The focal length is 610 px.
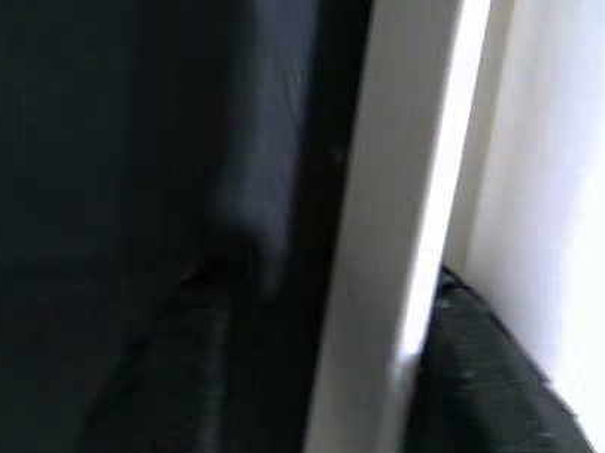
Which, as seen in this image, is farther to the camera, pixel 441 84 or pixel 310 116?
pixel 310 116

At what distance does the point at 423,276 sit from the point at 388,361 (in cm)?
1.3

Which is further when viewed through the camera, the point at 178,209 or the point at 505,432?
the point at 178,209

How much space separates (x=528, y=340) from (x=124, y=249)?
6.3 cm

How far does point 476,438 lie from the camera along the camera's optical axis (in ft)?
0.22

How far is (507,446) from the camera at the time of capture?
0.07m

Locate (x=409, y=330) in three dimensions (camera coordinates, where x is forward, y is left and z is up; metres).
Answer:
(0.079, -0.014, -0.013)

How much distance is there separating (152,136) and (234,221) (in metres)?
0.02

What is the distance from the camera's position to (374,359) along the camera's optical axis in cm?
8.5

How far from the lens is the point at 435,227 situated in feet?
0.25

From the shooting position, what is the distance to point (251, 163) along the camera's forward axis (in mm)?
101

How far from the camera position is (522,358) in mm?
74

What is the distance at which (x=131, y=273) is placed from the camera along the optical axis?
0.321 feet

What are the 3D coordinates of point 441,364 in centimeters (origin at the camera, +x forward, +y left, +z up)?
(7.5, -1.7, -1.7)

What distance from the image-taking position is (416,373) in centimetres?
7.9

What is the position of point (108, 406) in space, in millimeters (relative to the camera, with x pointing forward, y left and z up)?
(70, 23, -21)

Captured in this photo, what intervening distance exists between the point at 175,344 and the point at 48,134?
0.04 meters

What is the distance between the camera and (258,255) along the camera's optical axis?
0.10 metres

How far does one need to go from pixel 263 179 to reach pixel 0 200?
1.68 inches

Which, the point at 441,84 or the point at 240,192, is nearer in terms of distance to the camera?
the point at 441,84
